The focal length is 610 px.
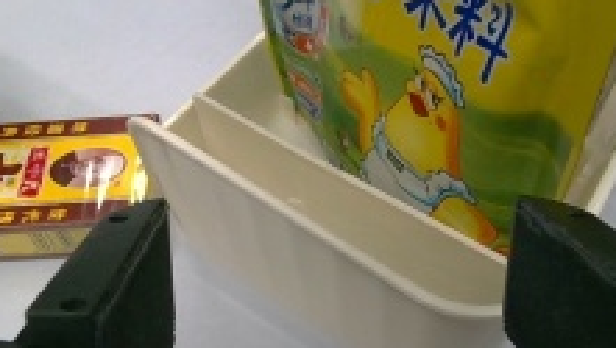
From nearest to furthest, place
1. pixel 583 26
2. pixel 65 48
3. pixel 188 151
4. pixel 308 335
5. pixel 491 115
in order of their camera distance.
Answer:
pixel 583 26 < pixel 491 115 < pixel 188 151 < pixel 308 335 < pixel 65 48

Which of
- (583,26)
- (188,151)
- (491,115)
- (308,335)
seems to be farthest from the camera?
(308,335)

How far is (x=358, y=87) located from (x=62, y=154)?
0.143m

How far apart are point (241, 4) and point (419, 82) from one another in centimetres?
22.2

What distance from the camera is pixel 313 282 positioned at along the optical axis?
181mm

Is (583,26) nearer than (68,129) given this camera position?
Yes

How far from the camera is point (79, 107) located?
1.016 ft

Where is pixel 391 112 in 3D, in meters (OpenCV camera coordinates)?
(0.024, -0.017, 0.175)

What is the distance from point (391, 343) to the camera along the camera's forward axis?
17.8cm

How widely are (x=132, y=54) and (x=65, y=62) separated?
0.122ft

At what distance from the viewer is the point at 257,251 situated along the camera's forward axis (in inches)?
7.62

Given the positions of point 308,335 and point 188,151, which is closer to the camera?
point 188,151

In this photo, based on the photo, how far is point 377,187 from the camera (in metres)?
0.205

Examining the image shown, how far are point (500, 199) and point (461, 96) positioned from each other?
0.031 meters

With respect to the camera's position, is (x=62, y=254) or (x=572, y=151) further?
(x=62, y=254)

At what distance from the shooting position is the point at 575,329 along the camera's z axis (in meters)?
0.081

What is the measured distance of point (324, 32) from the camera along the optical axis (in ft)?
0.646

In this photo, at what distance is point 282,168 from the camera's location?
0.217m

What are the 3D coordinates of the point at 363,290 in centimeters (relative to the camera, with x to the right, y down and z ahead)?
(1.4, 3.1, 15.8)

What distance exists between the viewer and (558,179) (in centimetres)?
13.7

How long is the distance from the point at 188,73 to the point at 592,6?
245 mm

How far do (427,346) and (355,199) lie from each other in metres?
0.055

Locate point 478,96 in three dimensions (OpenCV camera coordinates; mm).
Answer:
(38, -17, 139)
